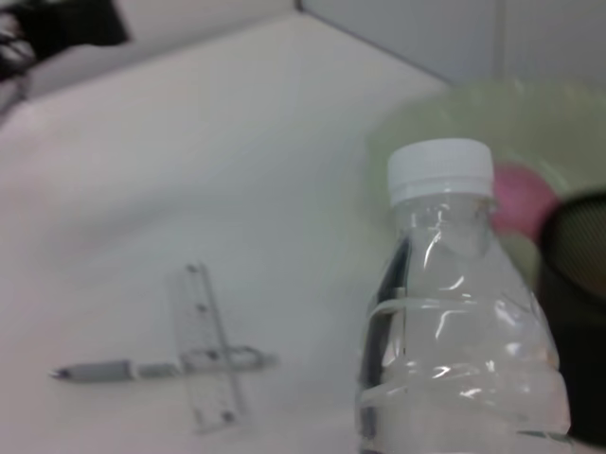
The ruler located at (204,345) sits 382 millimeters from the camera.
Of the spot at (8,138) and the pen holder located at (577,312), the shallower in depth is the pen holder located at (577,312).
The range from the camera to the spot at (527,48) is 499 millimeters.
From the viewpoint of this photo, the plate located at (492,114) is 482 millimeters away.
Comparing how far the spot at (19,121) and the spot at (291,188) are from the camera, the farther is the spot at (19,121).
The spot at (26,165) is at a depth of 603 millimeters.
